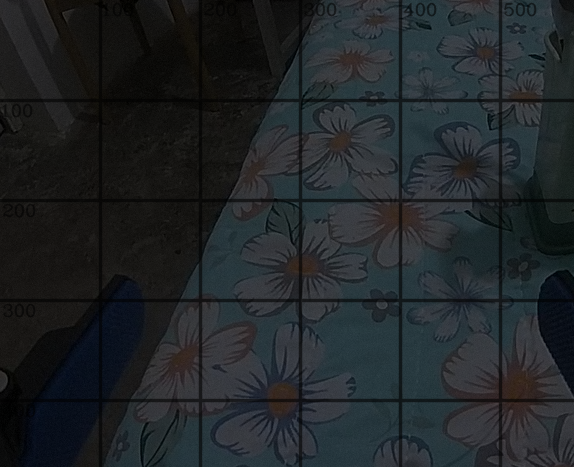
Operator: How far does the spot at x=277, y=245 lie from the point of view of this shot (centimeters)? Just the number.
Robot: 27.9
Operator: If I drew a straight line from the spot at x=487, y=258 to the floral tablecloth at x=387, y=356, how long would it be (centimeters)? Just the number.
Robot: 7.4
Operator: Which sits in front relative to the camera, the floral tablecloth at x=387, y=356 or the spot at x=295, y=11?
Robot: floral tablecloth at x=387, y=356
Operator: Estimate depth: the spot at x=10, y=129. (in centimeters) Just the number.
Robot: 139.3
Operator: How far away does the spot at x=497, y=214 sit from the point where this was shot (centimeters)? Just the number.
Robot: 26.1
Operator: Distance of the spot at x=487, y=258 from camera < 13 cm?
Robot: No.
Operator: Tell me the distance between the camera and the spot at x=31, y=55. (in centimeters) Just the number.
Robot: 115.5
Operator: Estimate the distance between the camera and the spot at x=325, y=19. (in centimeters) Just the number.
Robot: 42.8
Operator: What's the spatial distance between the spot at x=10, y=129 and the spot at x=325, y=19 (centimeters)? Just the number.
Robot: 134.9
